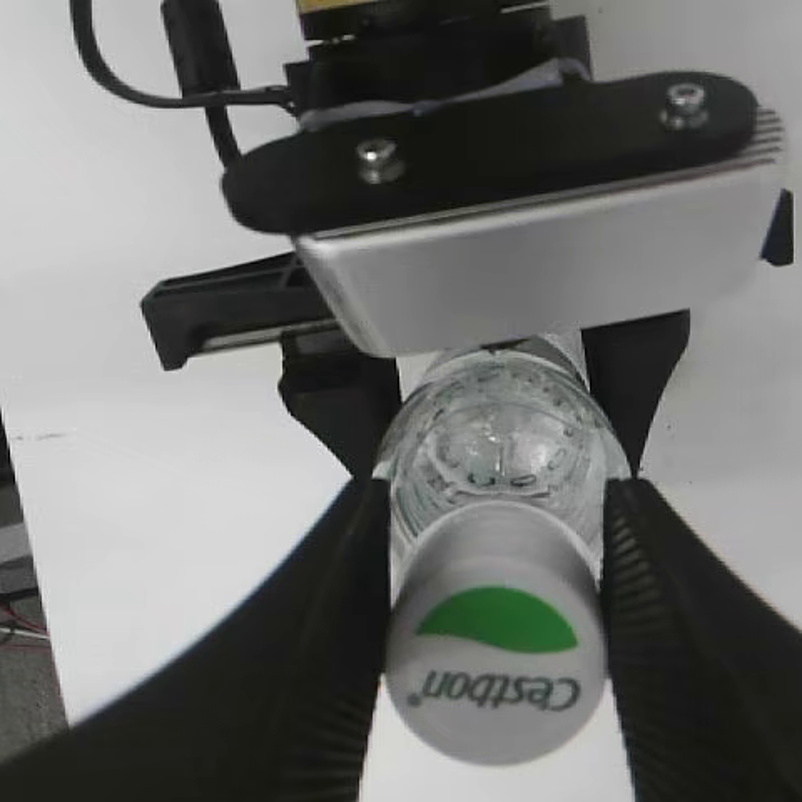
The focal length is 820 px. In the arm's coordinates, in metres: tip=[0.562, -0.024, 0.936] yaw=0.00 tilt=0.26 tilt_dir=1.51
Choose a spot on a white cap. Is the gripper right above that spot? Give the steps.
White cap: pixel (492, 660)
Where the gripper would land: (501, 542)
Error right in the picture ≈ -0.002 m
Error up in the picture ≈ -0.010 m
Picture right, in the arm's axes = (cos(yaw), sin(yaw)) = (cos(0.00), sin(0.00)) = (1.000, 0.000)
Picture up, in the arm's axes = (-sin(yaw), cos(yaw)) = (0.000, 1.000)
Move = error right × picture right + error up × picture up = -0.002 × (1.000, 0.000) + (-0.010) × (0.000, 1.000) = (-0.002, -0.010) m
Goal = tip + move = (0.562, -0.024) + (-0.002, -0.010) = (0.560, -0.034) m
Distance to move = √((-0.002)² + (-0.010)²) = 0.010 m
Lined up (within 0.02 m)? 0.010 < 0.02, so yes
